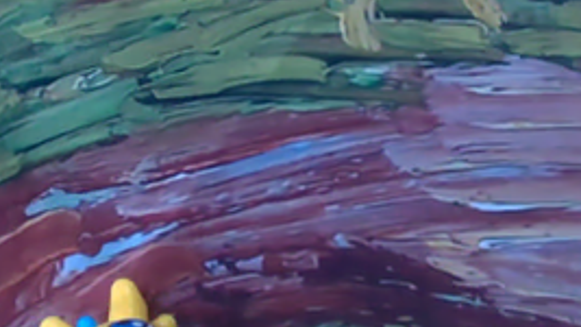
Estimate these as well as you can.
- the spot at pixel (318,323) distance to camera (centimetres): 33.1
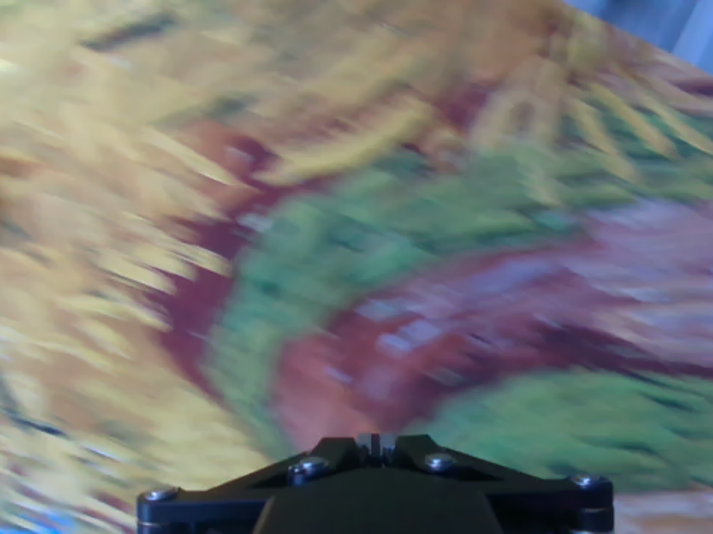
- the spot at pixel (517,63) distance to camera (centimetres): 37.3
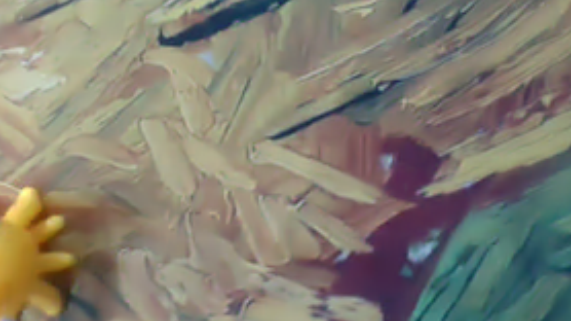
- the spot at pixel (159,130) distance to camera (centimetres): 39.9
